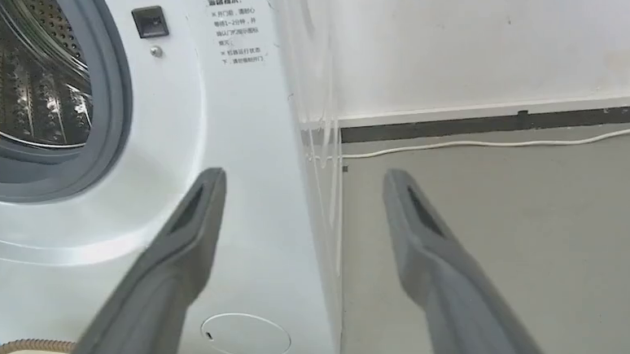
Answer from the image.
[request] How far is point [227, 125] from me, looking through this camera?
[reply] 30.5 centimeters
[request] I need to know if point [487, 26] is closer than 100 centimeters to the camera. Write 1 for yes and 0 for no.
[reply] 1
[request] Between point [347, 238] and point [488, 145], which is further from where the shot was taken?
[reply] point [488, 145]
